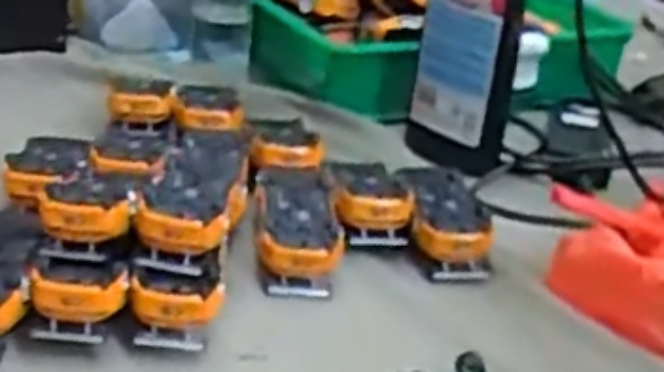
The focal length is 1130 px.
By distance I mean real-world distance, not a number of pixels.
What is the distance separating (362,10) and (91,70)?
254 millimetres

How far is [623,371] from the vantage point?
704 mm

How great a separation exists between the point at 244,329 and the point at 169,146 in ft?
0.71

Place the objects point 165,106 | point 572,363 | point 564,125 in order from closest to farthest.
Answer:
point 572,363
point 165,106
point 564,125

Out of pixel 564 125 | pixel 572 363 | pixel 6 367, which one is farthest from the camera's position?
pixel 564 125

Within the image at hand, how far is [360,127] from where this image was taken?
3.219ft

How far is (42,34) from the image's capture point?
3.326 ft

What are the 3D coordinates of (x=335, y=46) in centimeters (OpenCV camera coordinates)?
(0.3, -12.2, 98.1)

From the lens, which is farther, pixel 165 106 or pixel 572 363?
pixel 165 106

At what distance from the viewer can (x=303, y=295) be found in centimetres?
73.7

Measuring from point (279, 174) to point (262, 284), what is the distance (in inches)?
4.02

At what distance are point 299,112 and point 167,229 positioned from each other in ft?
1.11

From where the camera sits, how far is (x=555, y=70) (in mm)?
1063

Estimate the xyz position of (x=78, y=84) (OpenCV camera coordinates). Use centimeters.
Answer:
(-22.2, -9.0, 98.4)

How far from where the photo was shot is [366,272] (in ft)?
2.52

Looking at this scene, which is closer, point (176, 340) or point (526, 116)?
point (176, 340)

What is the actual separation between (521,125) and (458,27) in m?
0.21

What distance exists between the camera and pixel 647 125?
1.05m

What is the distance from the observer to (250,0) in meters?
1.03

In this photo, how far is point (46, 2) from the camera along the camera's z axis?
1.05 metres

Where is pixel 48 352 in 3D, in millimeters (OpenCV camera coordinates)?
(-161, 94, 637)

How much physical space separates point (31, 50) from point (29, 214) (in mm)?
324
